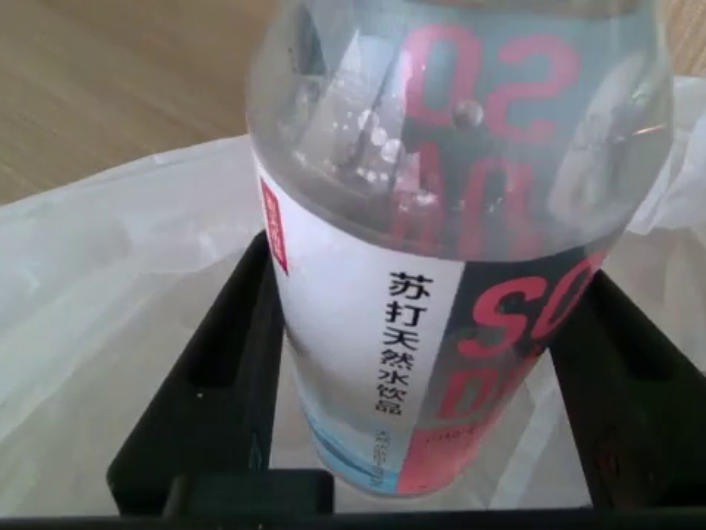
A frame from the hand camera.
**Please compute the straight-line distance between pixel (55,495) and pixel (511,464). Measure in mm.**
160 mm.

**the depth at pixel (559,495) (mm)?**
169 mm.

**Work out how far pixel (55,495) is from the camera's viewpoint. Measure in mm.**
163 mm.

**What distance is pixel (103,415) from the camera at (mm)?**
177 mm.

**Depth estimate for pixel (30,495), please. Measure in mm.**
163 mm.

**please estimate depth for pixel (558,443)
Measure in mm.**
180 mm.

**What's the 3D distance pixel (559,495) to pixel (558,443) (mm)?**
18 mm.

